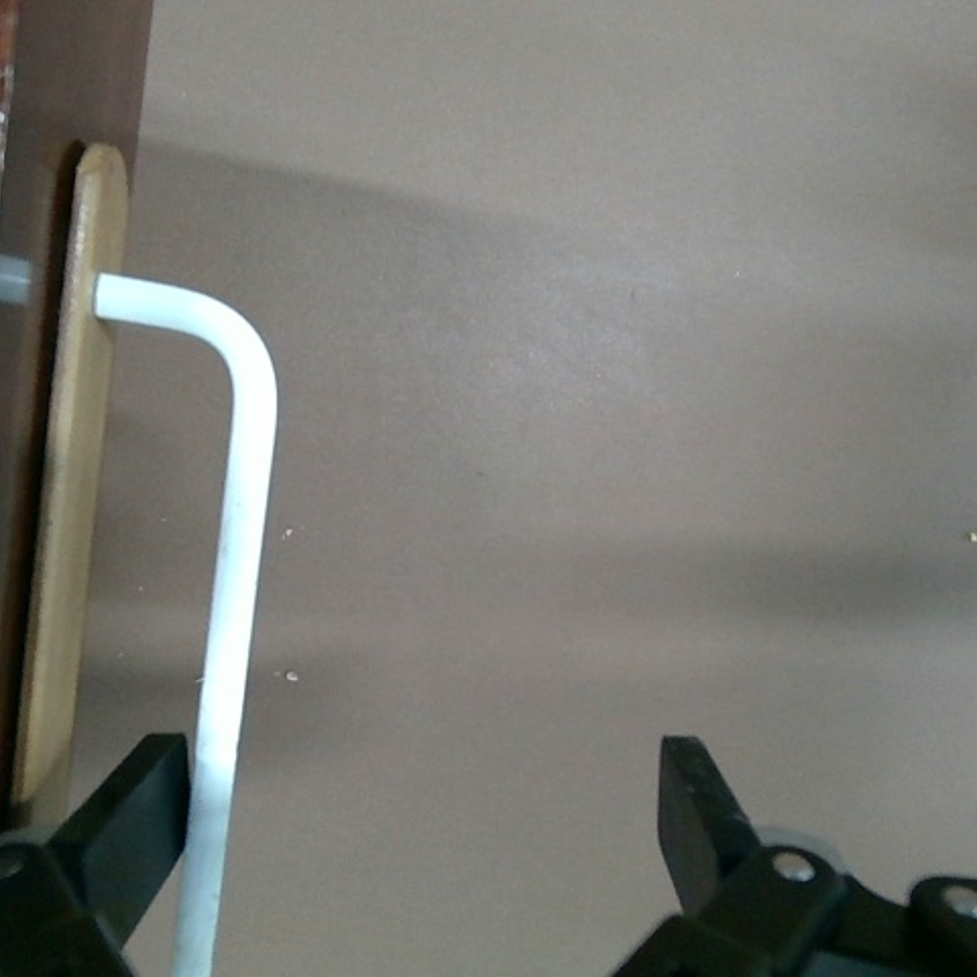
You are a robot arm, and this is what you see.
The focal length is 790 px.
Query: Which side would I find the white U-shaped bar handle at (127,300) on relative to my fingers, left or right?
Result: left
